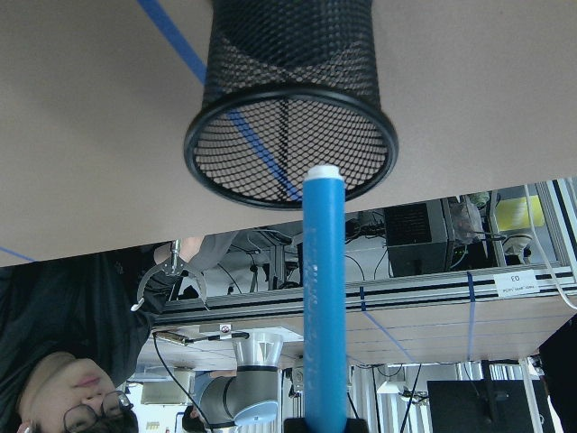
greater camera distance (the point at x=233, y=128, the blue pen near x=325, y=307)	the point at x=233, y=128
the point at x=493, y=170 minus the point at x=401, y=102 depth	3 inches
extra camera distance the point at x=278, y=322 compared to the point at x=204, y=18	36 inches
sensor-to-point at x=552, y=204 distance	39 inches
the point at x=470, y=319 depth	44 inches
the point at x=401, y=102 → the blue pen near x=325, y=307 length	8 inches
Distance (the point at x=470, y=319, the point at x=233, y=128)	43 inches
